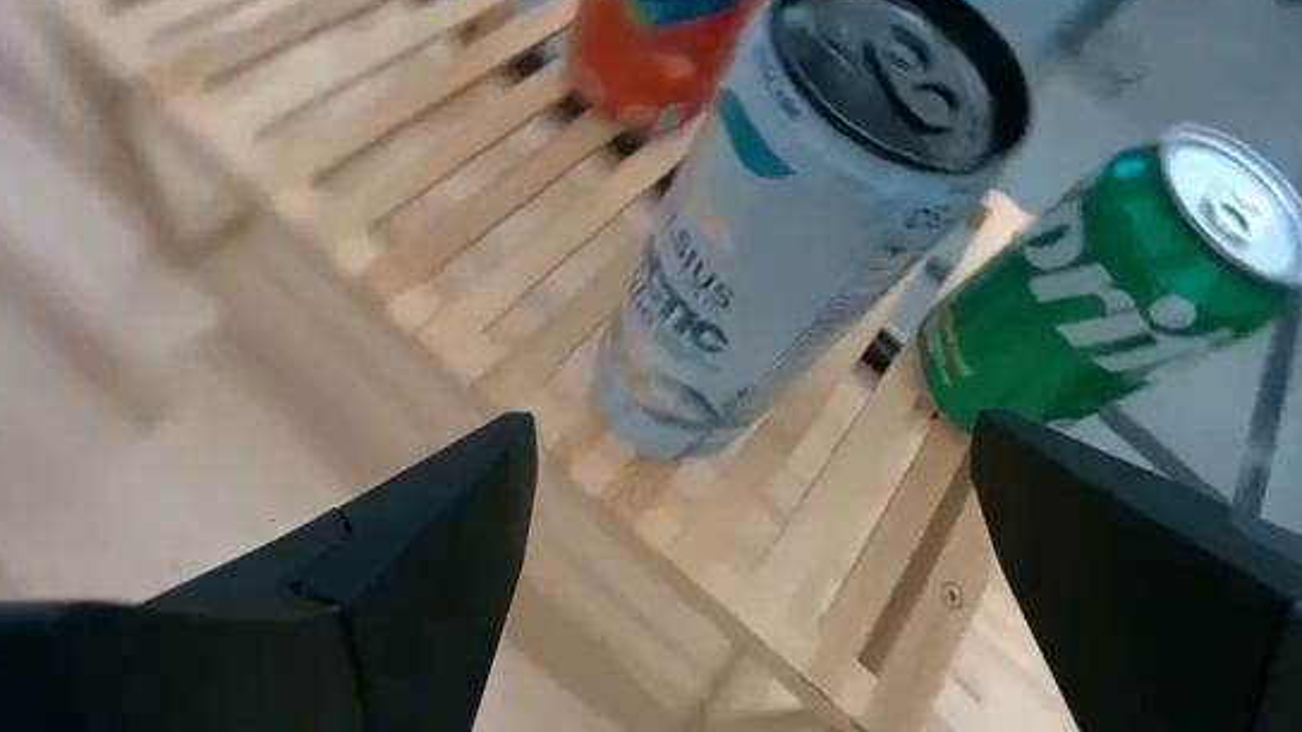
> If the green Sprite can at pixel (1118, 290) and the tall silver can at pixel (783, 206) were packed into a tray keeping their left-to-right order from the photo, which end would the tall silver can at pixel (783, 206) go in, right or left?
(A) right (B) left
(B)
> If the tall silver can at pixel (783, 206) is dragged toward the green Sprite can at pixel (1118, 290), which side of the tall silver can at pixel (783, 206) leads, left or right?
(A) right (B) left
(A)
